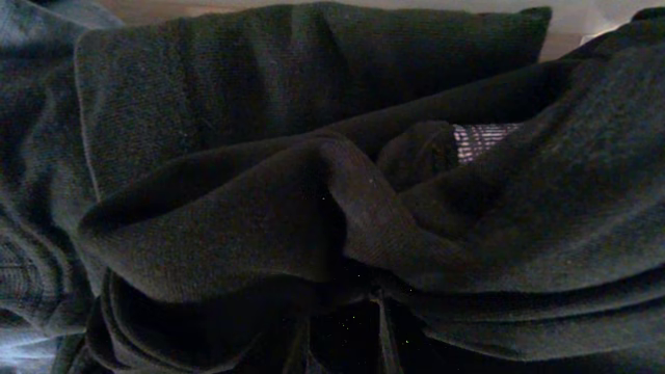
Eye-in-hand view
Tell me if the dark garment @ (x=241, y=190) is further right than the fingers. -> No
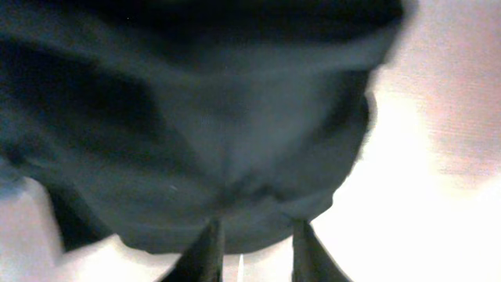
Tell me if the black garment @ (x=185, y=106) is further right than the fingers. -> No
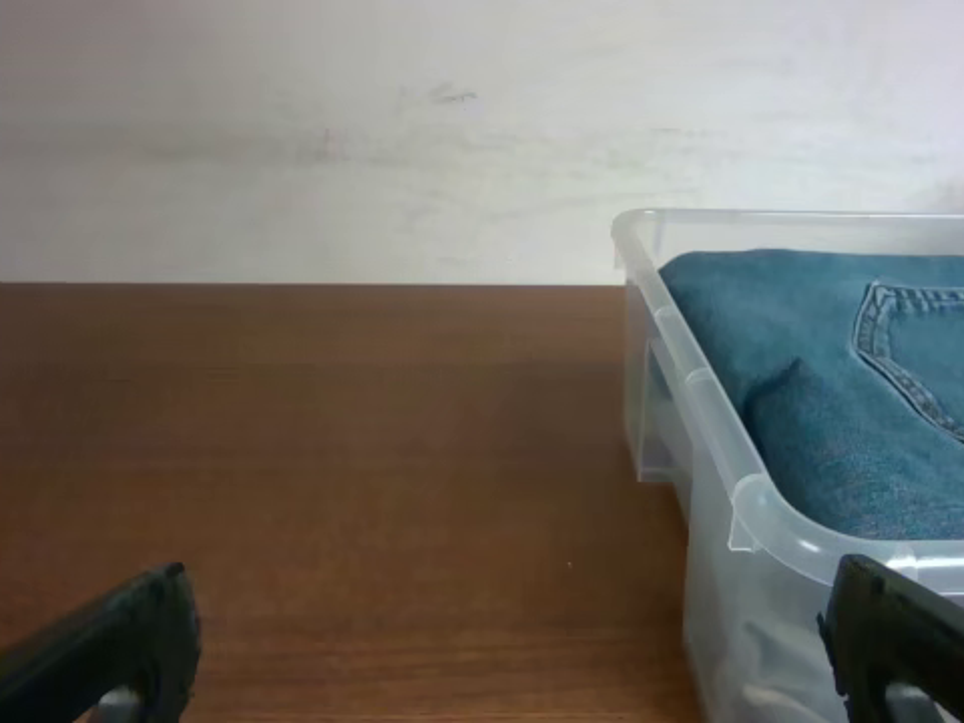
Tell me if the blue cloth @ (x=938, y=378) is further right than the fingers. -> Yes
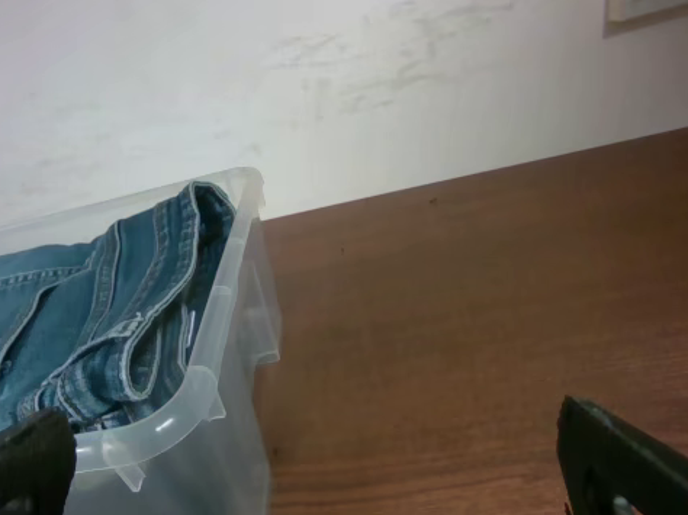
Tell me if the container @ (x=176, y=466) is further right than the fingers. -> No
